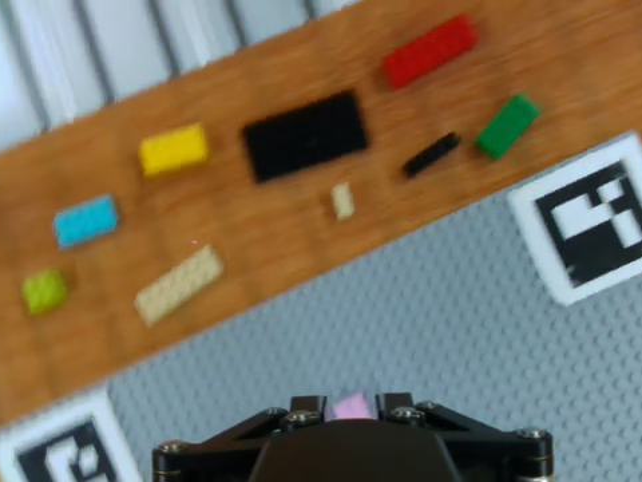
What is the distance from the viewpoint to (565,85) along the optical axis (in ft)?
1.03

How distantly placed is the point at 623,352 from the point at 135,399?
0.860 feet

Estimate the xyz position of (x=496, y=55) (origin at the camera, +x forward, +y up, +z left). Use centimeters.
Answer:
(31.8, 9.8, -9.3)

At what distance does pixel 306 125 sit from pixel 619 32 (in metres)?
0.17

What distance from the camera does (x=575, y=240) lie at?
0.31 metres

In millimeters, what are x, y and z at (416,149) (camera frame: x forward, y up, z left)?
(322, 49, -51)

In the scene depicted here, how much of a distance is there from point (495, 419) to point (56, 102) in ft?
0.97

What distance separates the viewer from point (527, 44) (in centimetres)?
31.6

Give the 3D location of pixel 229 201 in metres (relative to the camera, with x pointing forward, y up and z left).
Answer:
(0.335, 0.022, 0.050)

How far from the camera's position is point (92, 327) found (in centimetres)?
34.3

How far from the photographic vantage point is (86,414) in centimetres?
34.1

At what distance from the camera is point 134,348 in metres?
0.34

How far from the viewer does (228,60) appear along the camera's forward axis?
0.34 metres

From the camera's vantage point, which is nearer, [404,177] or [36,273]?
[404,177]

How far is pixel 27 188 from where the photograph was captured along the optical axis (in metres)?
0.35

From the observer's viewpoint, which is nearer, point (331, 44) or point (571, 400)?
point (571, 400)

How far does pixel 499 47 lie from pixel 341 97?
8.8 centimetres

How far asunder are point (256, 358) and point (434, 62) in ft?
0.60

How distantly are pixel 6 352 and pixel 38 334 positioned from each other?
0.02m

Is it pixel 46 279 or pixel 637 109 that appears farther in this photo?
pixel 46 279

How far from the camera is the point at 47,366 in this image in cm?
34.6
